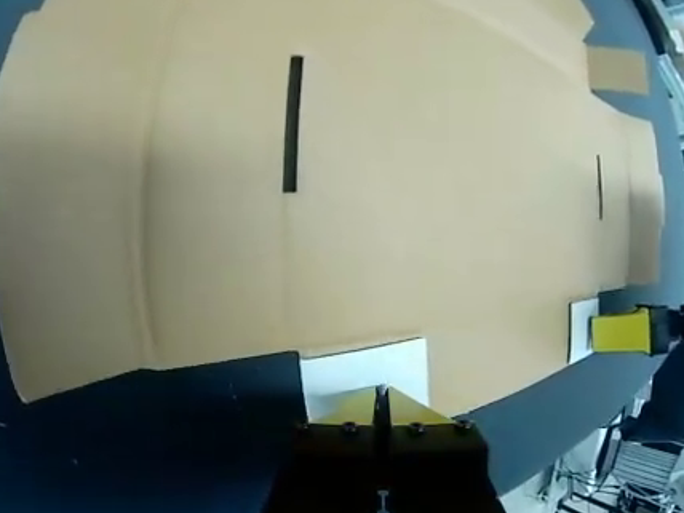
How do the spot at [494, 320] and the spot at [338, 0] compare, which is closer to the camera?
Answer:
the spot at [338, 0]
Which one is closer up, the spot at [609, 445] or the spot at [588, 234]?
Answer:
the spot at [588, 234]
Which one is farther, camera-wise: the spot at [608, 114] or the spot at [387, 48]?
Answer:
the spot at [608, 114]
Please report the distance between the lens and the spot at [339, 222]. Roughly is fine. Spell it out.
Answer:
ten centimetres
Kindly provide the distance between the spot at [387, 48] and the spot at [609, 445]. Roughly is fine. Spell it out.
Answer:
one hundred seventy-five centimetres
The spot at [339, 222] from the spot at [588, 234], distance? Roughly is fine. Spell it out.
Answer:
sixteen centimetres
